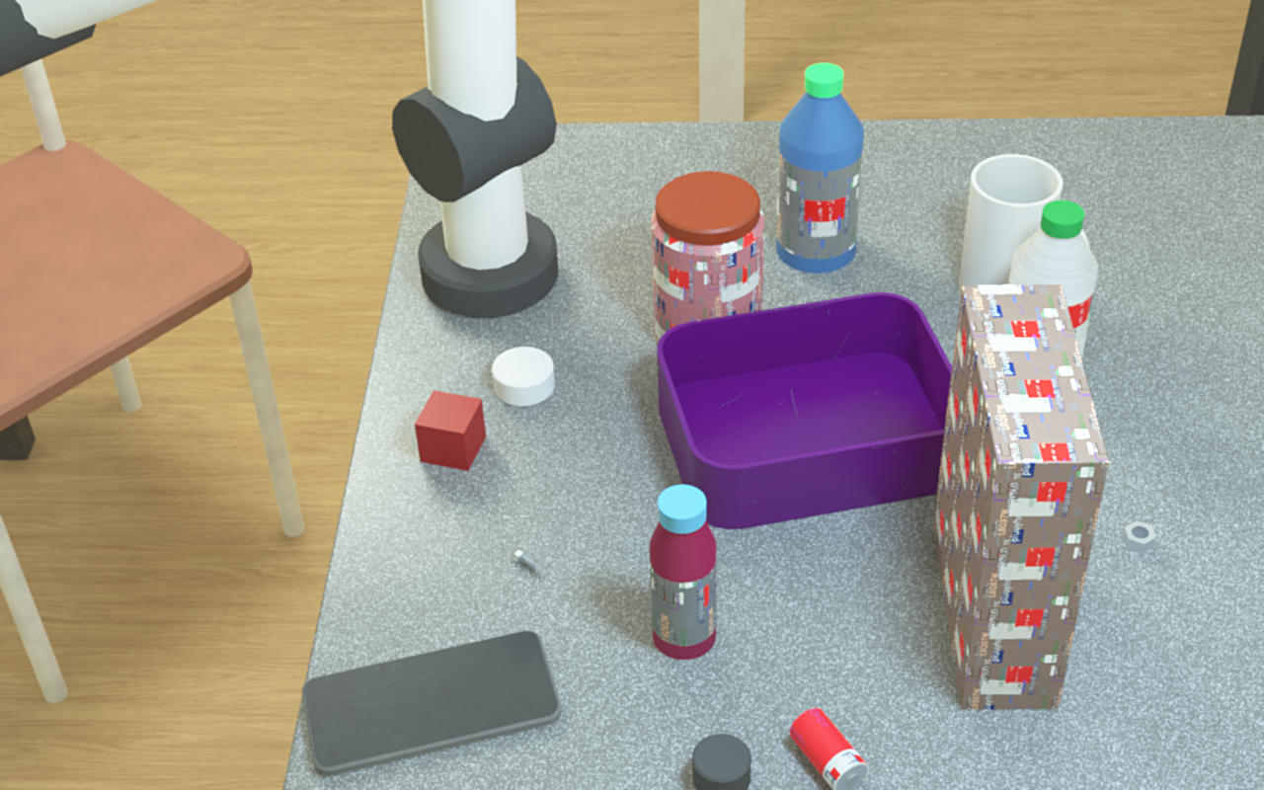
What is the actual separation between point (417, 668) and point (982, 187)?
59.5 cm

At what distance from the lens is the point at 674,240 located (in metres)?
1.34

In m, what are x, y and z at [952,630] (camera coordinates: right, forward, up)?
(0.213, 1.184, -0.156)

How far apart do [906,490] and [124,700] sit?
1.29 metres

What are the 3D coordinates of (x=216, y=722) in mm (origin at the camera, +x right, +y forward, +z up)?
(-510, 2195, -402)

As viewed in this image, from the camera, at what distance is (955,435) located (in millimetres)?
1158

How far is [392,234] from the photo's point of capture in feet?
9.61

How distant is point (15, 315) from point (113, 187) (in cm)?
25.9

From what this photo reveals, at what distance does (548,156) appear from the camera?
64.31 inches

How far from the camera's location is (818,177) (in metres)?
1.43

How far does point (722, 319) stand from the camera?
1.36 m

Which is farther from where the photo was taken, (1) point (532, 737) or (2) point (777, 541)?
(2) point (777, 541)

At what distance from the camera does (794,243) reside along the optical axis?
1481 mm

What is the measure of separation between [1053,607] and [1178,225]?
56.3 centimetres

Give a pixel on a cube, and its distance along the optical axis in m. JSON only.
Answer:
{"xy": [450, 431], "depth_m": 1.306}

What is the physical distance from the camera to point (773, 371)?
4.586ft

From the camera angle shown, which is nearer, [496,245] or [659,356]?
[659,356]

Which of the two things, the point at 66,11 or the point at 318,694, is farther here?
the point at 66,11
